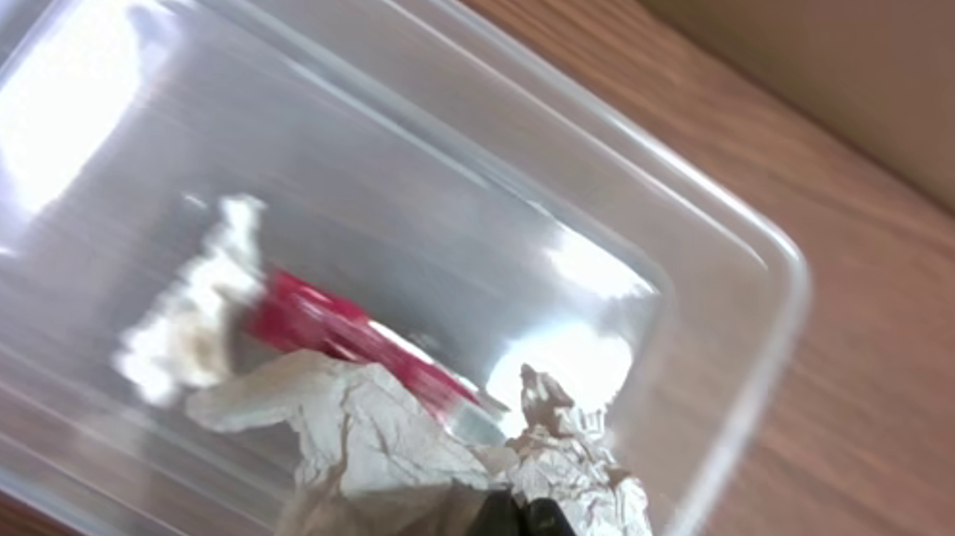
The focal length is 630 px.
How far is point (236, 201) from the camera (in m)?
0.279
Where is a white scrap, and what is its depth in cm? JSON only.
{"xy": [193, 321], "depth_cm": 26.1}
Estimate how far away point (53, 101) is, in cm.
26.7
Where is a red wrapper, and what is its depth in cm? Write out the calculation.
Pixel: (321, 321)
Edges: (260, 300), (477, 401)
Apparent size = sqrt((477 - 260)^2 + (401 - 300)^2) = 239 px
True size ≈ 10.4 cm
Depth = focal length * true size / apparent size = 630 * 10.4 / 239 = 27.4 cm
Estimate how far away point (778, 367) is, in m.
0.321
